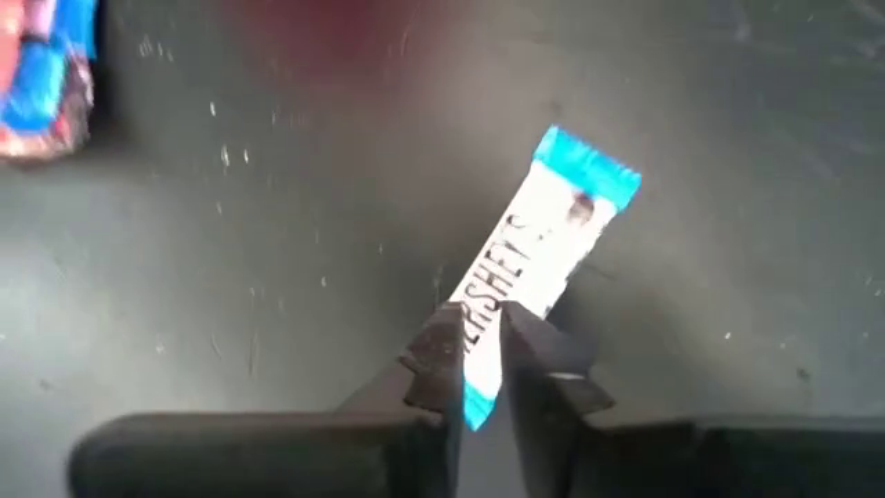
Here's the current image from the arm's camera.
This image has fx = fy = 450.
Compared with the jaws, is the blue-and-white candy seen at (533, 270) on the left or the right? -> right
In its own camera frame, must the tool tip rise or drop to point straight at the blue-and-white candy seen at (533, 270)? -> up
